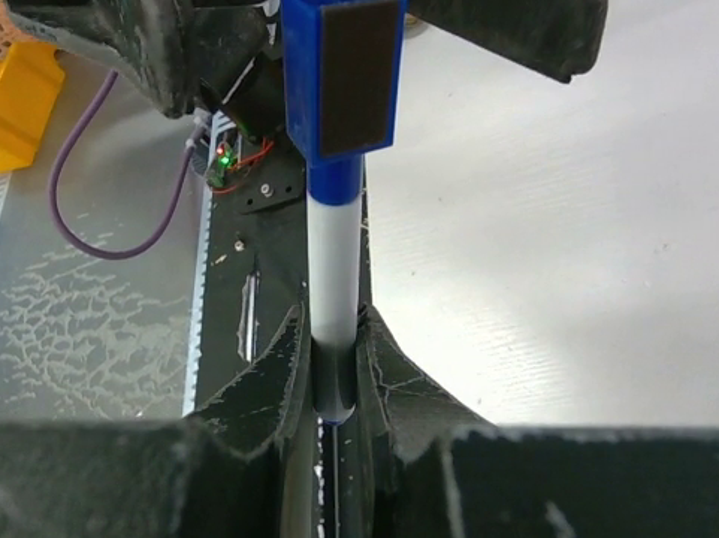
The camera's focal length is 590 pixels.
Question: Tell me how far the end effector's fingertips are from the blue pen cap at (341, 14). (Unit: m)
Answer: ~0.093 m.

